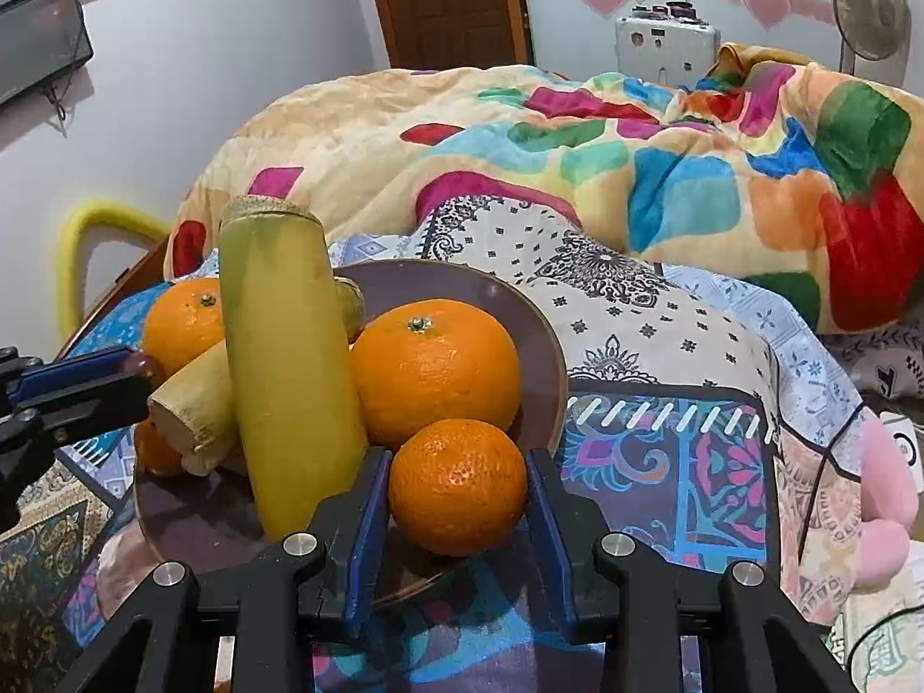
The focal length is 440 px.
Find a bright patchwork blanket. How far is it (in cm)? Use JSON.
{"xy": [769, 162], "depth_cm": 40.3}
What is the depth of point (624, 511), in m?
0.134
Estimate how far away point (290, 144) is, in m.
0.580
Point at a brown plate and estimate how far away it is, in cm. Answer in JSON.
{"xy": [197, 521], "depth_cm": 14.6}
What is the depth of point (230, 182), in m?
0.601
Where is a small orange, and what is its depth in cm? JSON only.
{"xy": [459, 482], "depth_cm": 10.0}
